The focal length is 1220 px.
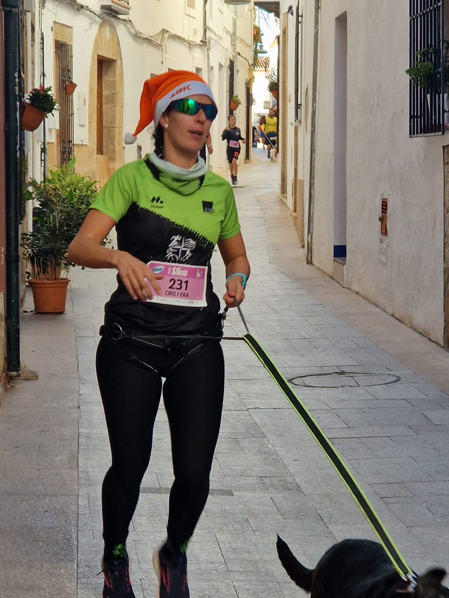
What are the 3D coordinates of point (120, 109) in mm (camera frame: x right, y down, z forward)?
(-2324, -4272, 27782)

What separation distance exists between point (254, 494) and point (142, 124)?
7.26ft

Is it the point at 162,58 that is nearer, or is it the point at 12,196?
the point at 12,196

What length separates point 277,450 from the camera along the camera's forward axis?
6.53 m

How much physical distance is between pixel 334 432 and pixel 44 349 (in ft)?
11.2

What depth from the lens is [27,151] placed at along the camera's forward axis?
14041 mm

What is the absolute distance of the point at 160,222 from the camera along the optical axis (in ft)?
12.7

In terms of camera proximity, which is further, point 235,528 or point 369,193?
point 369,193

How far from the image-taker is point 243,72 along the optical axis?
51159 millimetres

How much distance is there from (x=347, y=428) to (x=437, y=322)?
335 centimetres

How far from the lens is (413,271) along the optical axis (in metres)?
11.0

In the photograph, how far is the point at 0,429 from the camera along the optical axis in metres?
6.88

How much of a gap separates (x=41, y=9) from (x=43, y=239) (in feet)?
27.1

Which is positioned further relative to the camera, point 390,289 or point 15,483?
point 390,289

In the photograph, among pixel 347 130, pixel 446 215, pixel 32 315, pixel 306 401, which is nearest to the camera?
pixel 306 401

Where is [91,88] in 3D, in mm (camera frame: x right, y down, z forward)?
(-2719, -4316, 25404)

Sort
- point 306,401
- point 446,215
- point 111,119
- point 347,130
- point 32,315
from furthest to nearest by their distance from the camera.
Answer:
point 111,119, point 347,130, point 32,315, point 446,215, point 306,401

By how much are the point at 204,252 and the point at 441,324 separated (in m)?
6.41

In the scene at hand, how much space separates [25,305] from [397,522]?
772cm

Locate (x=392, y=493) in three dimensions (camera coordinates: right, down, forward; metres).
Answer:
(0.78, 0.91, 5.66)

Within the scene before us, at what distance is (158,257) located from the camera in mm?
3875

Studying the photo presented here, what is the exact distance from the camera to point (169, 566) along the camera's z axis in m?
4.01

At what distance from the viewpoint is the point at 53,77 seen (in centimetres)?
2199
